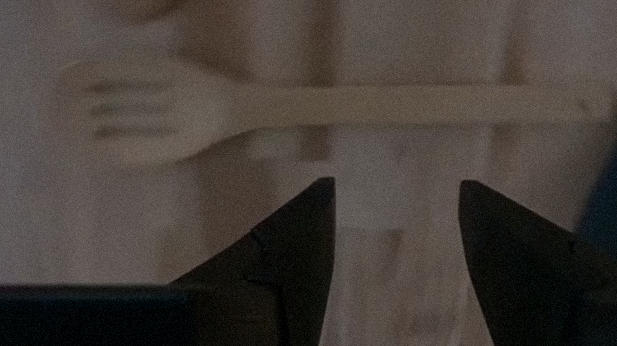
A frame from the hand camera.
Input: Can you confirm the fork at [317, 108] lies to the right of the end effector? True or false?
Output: false
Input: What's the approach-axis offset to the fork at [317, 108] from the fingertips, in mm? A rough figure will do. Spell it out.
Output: one hundred thirty millimetres
